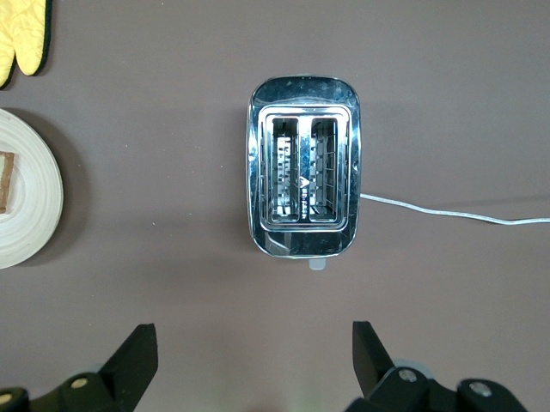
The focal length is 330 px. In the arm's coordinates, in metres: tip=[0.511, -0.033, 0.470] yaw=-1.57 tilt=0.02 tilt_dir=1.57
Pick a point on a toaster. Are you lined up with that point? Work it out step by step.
Toaster: at (303, 178)
Spot straight below the gripper: (271, 226)
Error right in the image ≈ 0.043 m
Error up in the image ≈ 0.064 m
Image right, in the arm's axes = (cos(yaw), sin(yaw)) = (cos(-1.57), sin(-1.57)) = (0.001, -1.000)
Image up, in the arm's axes = (-sin(yaw), cos(yaw)) = (1.000, 0.001)
Move = error right · image right + error up · image up = 0.043 · (0.001, -1.000) + 0.064 · (1.000, 0.001) = (0.064, -0.043) m
Goal = tip + move = (0.511, -0.033) + (0.064, -0.043) = (0.575, -0.076) m
Distance to move = √(0.064² + (-0.043)²) = 0.077 m
Lined up (within 0.02 m)? 0.077 ≥ 0.02, so no
